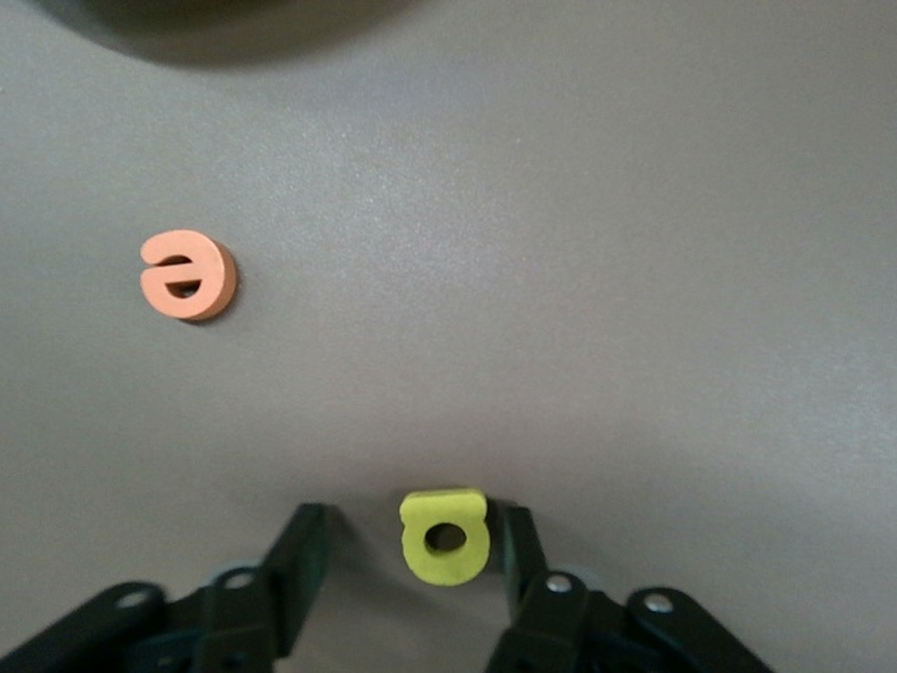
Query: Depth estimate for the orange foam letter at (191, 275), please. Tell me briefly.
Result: 15.5 cm, roughly.
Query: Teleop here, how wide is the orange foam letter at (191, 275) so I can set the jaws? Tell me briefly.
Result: 2.6 cm or so.
